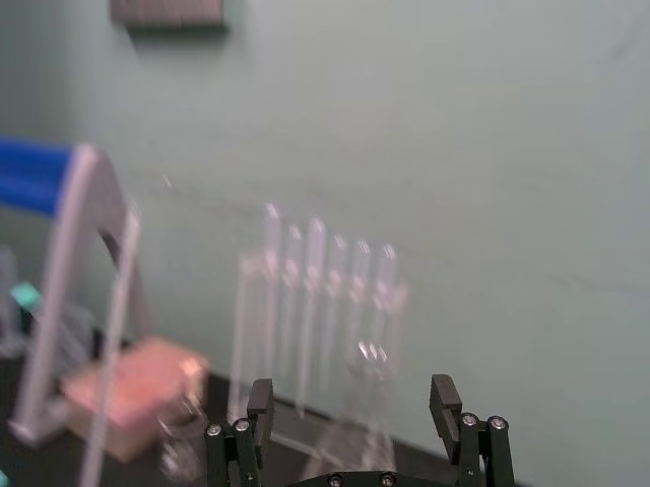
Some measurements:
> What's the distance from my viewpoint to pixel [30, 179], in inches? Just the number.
15.7
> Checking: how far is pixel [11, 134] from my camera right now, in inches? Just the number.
38.9
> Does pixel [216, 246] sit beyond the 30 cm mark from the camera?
Yep.
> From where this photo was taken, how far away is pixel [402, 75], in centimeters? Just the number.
61.3
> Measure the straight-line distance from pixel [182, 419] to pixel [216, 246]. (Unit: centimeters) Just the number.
47.7
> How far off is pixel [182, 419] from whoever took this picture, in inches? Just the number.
14.6
